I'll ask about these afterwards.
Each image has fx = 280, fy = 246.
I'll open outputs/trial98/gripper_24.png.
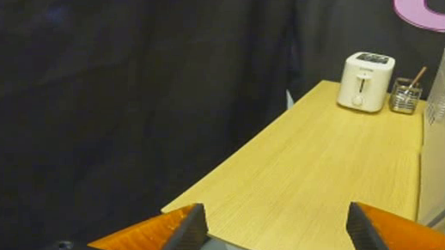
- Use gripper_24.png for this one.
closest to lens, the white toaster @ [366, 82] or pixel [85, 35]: pixel [85, 35]
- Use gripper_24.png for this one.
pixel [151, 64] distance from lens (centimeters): 51.2
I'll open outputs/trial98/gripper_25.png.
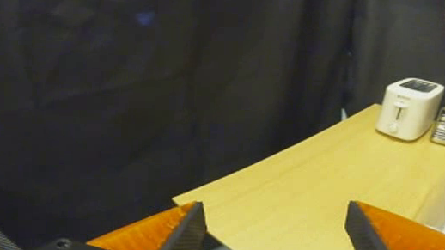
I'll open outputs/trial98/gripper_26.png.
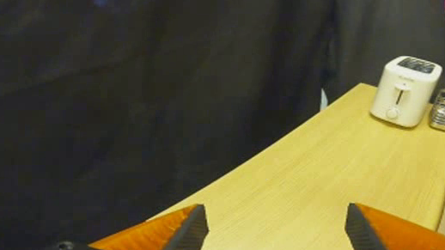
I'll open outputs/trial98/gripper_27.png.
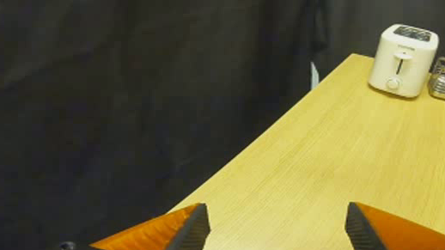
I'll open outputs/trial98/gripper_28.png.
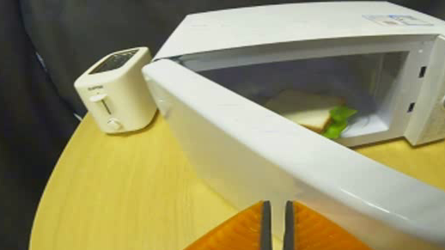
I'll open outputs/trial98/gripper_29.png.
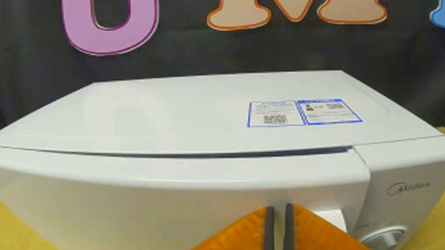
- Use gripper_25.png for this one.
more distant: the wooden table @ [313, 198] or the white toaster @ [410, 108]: white toaster
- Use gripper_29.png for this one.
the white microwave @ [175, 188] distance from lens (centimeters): 13.9
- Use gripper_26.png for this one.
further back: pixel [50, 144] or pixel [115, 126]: pixel [115, 126]
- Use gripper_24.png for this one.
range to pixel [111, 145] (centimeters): 50.6
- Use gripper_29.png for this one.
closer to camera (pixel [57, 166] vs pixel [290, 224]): pixel [290, 224]
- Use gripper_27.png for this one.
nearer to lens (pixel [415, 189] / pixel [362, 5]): pixel [415, 189]
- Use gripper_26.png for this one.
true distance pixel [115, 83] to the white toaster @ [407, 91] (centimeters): 56.7
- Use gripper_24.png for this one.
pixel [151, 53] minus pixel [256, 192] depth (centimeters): 9.7
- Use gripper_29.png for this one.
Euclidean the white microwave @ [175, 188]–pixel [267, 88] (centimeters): 17.5
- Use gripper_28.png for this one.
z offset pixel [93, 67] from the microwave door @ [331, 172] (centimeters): 43.4
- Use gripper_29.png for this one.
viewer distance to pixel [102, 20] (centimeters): 52.3
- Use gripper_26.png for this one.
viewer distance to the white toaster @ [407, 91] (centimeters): 47.1
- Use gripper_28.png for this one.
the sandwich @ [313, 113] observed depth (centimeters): 36.0
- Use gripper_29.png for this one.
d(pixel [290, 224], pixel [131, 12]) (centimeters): 54.5
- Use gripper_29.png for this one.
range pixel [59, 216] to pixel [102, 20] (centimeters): 49.7
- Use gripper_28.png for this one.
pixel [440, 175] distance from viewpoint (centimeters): 30.6
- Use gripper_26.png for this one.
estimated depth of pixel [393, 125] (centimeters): 53.6
